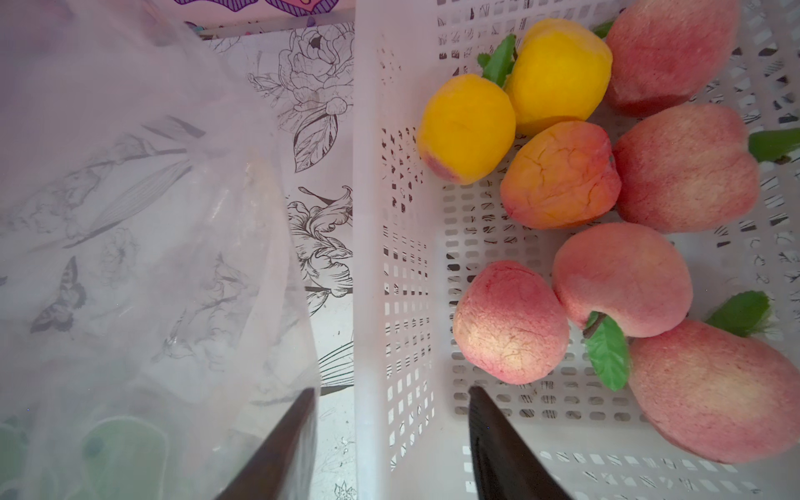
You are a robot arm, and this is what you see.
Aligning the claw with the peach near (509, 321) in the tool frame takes 6.8 cm right and 2.4 cm down.
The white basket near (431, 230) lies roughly 16.3 cm from the fingertips.
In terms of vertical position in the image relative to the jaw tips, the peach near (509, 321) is further up.
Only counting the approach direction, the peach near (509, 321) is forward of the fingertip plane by 6.7 cm.
